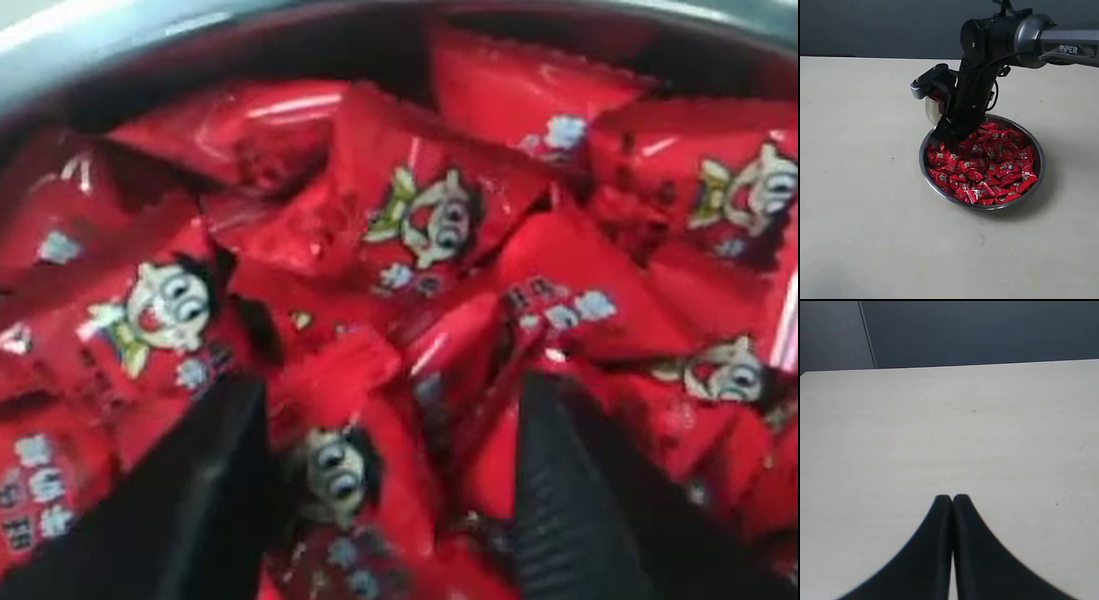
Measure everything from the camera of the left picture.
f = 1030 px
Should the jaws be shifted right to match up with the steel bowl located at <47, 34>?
No
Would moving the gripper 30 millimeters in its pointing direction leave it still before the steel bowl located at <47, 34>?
No
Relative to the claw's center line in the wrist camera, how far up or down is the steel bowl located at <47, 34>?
Up: 45 millimeters
